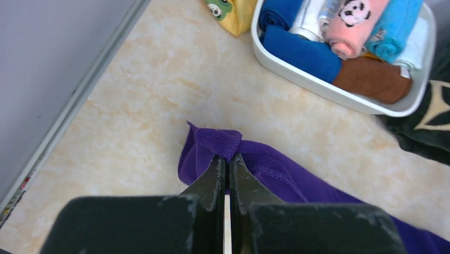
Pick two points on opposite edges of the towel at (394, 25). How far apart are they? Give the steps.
Physical size: about 6.0 cm
Endpoints: (379, 18), (409, 33)
Size in pixels = sqrt((409 - 379)^2 + (33 - 18)^2) = 34 px
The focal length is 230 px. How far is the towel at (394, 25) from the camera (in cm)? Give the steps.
Depth = focal length * physical size / size in pixels = 230 * 6.0 / 34 = 40.6 cm
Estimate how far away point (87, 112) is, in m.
0.402
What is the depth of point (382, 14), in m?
0.421
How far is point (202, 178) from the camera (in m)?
0.097
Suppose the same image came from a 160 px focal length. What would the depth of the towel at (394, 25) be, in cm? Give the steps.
Depth = focal length * physical size / size in pixels = 160 * 6.0 / 34 = 28.2 cm
